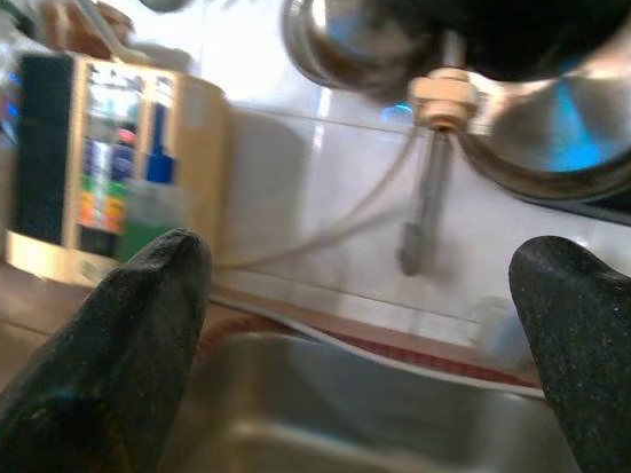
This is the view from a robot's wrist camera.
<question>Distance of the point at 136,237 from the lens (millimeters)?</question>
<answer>445 mm.</answer>
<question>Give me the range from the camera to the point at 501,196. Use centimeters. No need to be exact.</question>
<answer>61 cm.</answer>
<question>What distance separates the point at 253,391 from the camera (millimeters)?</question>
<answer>600 mm.</answer>
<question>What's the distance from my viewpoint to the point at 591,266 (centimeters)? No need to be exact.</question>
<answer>8 cm.</answer>
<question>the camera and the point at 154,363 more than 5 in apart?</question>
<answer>No.</answer>
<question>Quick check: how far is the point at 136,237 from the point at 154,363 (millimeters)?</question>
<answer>404 mm.</answer>
